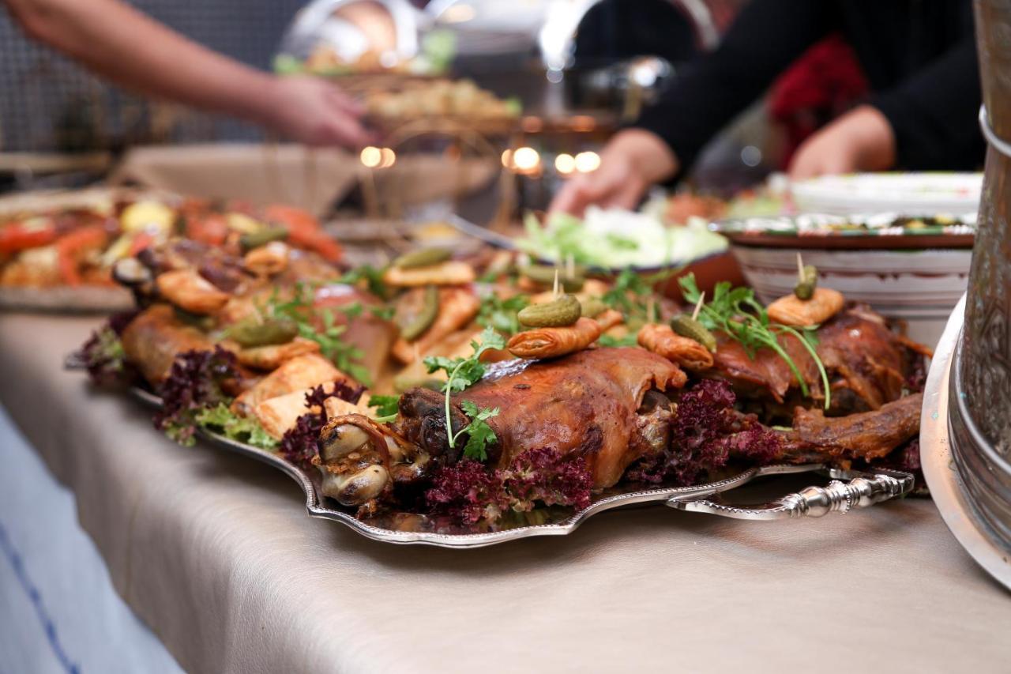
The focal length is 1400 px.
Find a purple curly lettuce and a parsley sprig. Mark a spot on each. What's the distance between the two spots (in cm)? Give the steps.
Purple curly lettuce: at (509, 487), depth: about 74.9 cm
Parsley sprig: at (752, 327), depth: about 86.3 cm
Difference in the image plane: about 17.3 cm
Depth difference = 86.3 - 74.9 = 11.4 cm
Distance = sqrt(difference in the image plane^2 + depth difference^2) = sqrt(17.3^2 + 11.4^2) = 20.7 cm
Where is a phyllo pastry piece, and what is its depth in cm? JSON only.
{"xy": [296, 408], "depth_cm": 87.9}
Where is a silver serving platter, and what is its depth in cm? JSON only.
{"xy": [607, 499], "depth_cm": 76.4}
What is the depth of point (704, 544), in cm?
78.6
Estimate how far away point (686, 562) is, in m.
0.762
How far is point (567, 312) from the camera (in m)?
0.819
